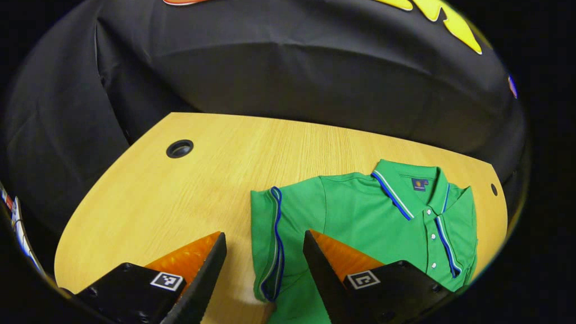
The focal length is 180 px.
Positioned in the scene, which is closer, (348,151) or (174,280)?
(174,280)

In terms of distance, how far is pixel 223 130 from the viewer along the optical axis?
1.066 feet

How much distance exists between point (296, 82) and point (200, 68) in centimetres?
20.3

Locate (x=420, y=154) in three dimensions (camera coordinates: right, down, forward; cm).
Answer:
(28.3, -1.8, 30.7)

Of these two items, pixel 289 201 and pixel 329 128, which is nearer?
pixel 289 201

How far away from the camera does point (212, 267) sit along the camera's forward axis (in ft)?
0.306

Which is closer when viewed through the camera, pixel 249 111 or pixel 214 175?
pixel 214 175

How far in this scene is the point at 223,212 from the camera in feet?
0.650

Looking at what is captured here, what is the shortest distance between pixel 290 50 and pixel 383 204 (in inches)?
12.30

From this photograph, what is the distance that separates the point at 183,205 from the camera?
0.198 m

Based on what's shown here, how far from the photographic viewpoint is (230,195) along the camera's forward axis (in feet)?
0.715

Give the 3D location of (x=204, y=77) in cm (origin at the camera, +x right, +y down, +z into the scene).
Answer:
(-17.0, -20.4, 31.1)

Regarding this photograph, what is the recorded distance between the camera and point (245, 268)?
0.485ft

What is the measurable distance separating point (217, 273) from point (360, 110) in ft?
1.190

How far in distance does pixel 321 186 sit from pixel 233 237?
0.429 feet

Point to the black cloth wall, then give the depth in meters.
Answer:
(258, 69), 0.293 meters

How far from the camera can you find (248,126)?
33.7 cm

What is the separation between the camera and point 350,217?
0.199 m

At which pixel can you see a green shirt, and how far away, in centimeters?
[359,221], 19.5 centimeters
